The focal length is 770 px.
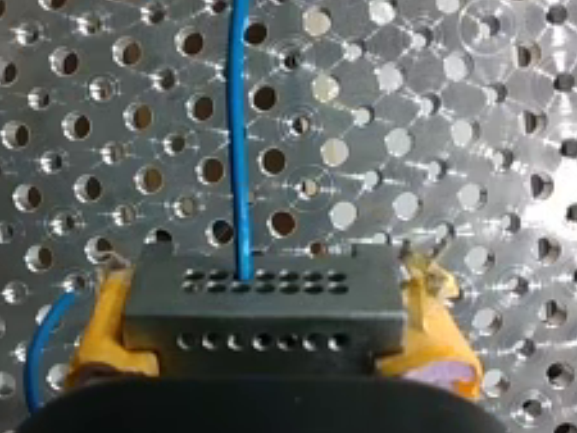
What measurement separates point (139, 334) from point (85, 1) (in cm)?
15.8

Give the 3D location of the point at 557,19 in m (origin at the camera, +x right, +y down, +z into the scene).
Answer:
(0.081, -0.060, 0.240)

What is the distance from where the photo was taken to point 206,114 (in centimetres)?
24.6

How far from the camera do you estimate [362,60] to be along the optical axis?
242 mm

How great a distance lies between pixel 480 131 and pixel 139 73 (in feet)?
0.36

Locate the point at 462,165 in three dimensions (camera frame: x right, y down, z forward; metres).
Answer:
(0.055, -0.016, 0.244)

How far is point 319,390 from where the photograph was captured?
84mm

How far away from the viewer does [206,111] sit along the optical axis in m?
0.25

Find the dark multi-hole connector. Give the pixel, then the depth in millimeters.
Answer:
(260, 303), 117 millimeters

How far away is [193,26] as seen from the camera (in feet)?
0.80

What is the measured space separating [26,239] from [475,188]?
0.477 ft

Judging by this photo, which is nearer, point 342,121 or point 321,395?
point 321,395

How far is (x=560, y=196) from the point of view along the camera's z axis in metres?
0.24

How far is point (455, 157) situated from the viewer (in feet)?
0.80

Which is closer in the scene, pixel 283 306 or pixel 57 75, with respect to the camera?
pixel 283 306

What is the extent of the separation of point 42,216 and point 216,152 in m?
0.06

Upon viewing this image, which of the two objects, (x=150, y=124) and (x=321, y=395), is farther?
(x=150, y=124)

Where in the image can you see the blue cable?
(237, 101)

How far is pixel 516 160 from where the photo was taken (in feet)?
0.80
